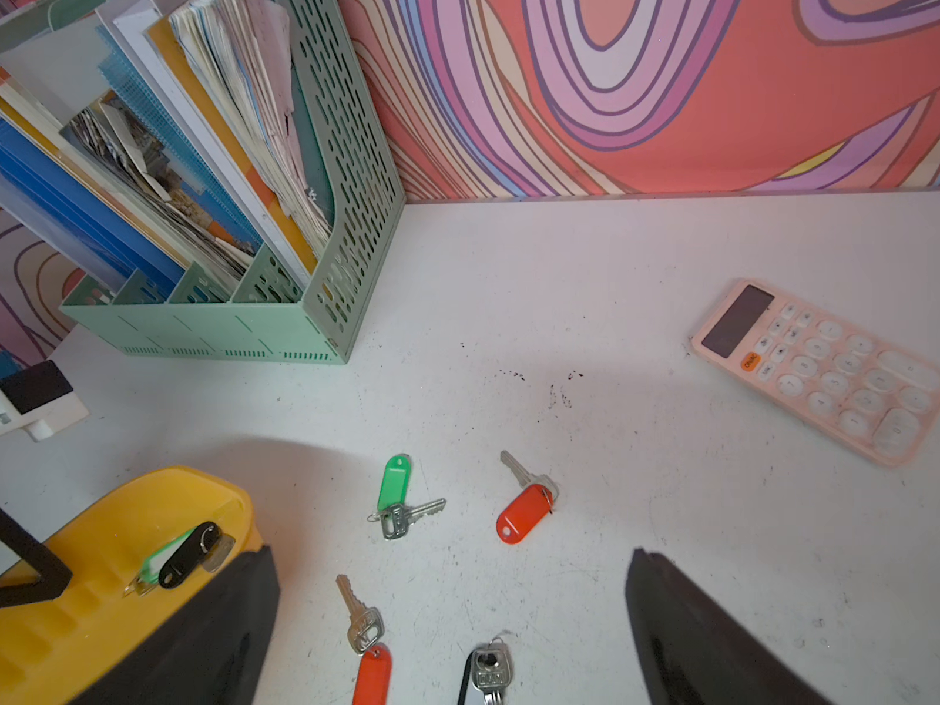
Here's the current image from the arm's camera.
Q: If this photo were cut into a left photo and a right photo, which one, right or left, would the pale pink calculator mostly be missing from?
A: left
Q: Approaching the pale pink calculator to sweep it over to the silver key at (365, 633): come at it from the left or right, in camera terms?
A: right
